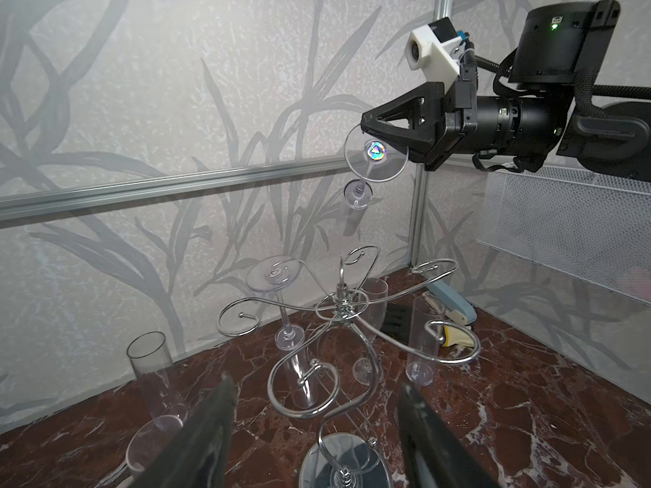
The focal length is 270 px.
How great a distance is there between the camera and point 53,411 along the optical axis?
0.536m

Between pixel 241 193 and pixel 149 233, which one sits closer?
pixel 149 233

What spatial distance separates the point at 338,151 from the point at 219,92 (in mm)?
327

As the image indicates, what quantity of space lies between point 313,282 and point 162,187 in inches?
18.96

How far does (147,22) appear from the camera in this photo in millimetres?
456

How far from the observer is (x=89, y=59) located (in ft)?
1.414

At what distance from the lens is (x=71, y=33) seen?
41.1 cm

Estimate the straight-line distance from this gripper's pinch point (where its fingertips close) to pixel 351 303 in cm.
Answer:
19.2

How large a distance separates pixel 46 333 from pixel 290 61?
2.381 feet

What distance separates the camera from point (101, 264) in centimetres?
53.0

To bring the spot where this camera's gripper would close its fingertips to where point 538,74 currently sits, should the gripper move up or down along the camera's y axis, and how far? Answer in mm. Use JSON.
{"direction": "up", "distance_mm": 205}

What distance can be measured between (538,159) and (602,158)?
5.8 centimetres

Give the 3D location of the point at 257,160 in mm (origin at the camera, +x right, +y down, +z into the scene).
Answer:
(-162, -183, 637)

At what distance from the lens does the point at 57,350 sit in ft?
1.749

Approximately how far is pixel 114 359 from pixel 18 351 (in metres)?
0.157

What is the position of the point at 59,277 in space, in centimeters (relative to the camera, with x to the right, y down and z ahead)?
(-50.6, 5.9, 49.9)

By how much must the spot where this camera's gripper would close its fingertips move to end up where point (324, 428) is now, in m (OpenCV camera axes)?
(0.001, 0.266, 0.409)

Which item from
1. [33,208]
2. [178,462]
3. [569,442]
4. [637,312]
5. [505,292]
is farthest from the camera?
[505,292]

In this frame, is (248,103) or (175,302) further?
(175,302)

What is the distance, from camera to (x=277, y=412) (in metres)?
0.530

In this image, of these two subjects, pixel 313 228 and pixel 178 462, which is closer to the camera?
pixel 178 462

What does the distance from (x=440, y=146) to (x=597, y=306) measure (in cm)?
64.9

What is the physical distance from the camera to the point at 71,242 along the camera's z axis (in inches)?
19.38

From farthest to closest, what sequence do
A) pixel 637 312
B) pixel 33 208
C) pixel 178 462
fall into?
pixel 637 312, pixel 33 208, pixel 178 462

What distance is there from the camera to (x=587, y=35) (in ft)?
0.827

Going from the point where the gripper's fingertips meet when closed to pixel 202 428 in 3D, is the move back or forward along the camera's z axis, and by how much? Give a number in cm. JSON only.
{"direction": "back", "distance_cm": 2.4}

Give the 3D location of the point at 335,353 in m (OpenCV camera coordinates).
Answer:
(0.021, 0.245, 0.659)
